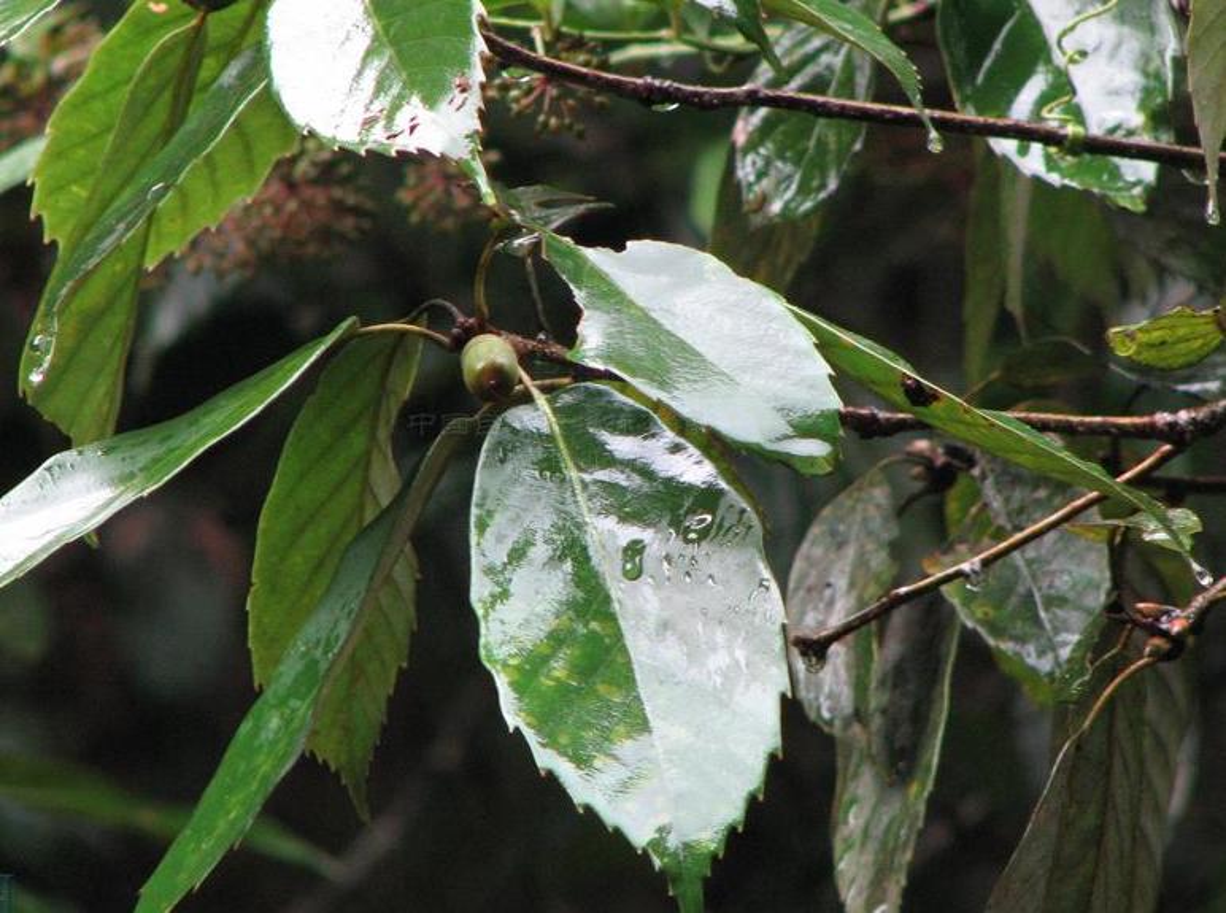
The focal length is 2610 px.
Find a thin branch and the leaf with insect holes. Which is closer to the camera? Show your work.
Thin branch: at (964, 569), depth ≈ 60.9 cm
Leaf with insect holes: at (704, 346), depth ≈ 53.2 cm
Comparison: 53.2 < 60.9
Closer to the camera: leaf with insect holes
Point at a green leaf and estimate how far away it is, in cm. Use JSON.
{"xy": [319, 534], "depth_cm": 63.0}
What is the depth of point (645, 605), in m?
0.520
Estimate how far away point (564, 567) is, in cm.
52.9
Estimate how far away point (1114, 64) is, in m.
0.652
